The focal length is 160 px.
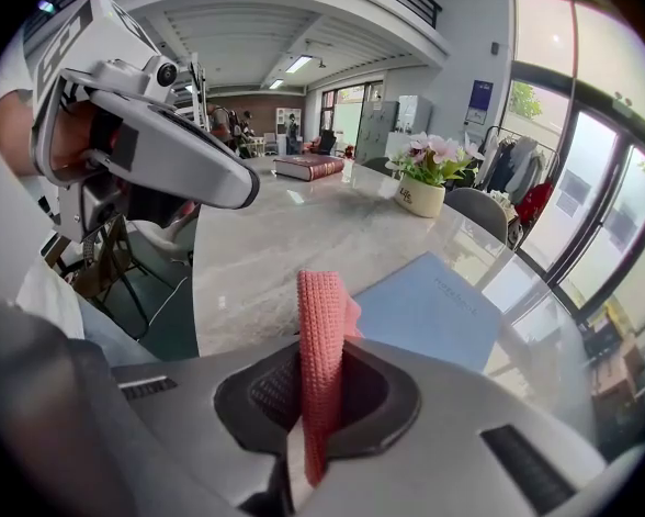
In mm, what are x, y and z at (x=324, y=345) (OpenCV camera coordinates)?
(1, 40, 72)

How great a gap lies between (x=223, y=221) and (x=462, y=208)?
81.3 centimetres

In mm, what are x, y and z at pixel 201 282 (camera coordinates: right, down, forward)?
(-148, 31, 176)

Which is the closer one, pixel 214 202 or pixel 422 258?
pixel 214 202

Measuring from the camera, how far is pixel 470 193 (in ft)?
1.713

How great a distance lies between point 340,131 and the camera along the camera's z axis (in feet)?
12.610

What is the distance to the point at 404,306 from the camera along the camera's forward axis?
0.168m

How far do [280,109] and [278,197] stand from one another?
5844 mm

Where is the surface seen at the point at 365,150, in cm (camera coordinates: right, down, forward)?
(94.2, -233.5, 313.5)

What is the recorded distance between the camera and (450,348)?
13.2 cm

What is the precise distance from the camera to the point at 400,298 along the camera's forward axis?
0.177 meters

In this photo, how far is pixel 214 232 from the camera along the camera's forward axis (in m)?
0.252

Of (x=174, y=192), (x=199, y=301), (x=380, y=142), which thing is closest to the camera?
(x=174, y=192)

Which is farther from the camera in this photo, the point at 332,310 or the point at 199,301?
the point at 199,301

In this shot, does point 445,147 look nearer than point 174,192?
No

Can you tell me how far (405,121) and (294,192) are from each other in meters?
3.103

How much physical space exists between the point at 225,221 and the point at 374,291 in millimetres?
281

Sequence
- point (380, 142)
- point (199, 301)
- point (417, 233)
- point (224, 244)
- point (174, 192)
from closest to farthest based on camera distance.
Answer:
point (174, 192) < point (199, 301) < point (224, 244) < point (417, 233) < point (380, 142)

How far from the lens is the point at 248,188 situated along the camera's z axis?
3.10 inches

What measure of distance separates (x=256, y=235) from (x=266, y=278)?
9.4cm

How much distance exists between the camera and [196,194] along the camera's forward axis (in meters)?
0.066

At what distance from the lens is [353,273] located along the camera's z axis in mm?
210

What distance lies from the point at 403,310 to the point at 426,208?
30.2 centimetres
